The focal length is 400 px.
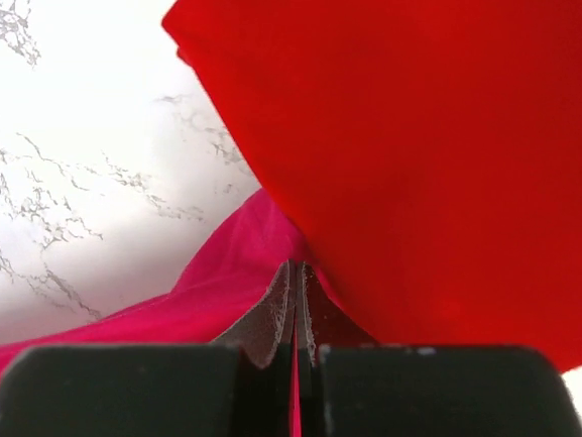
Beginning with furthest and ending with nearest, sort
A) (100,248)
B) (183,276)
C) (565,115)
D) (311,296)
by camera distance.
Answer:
(100,248), (183,276), (565,115), (311,296)

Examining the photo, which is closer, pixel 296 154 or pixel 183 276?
pixel 296 154

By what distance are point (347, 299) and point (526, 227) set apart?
0.233 ft

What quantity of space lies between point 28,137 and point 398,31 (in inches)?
10.04

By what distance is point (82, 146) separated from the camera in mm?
261

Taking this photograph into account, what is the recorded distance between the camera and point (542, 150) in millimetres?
141

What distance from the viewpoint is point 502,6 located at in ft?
0.462

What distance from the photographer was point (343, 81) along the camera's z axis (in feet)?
0.505

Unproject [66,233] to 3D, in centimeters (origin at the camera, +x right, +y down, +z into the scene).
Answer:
(-15.4, 1.0, 27.3)

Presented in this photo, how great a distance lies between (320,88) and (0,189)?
25.9cm

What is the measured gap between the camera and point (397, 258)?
0.150 meters

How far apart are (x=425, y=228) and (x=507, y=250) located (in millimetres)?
31

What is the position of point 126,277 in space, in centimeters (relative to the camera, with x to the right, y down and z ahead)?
(-10.8, 3.9, 26.1)

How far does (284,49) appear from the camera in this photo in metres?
0.157

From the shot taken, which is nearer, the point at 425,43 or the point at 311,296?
the point at 311,296

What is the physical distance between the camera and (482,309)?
0.143m

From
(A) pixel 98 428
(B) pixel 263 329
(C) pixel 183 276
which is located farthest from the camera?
(C) pixel 183 276

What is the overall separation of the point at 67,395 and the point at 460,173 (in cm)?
14.4

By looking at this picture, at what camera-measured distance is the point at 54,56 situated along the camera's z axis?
260 mm

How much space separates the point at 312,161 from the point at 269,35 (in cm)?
5.3

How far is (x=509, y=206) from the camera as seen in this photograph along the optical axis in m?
0.142

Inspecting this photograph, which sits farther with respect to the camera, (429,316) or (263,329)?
(429,316)

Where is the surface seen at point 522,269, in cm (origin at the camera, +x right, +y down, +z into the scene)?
(8.5, 1.9, 14.0)
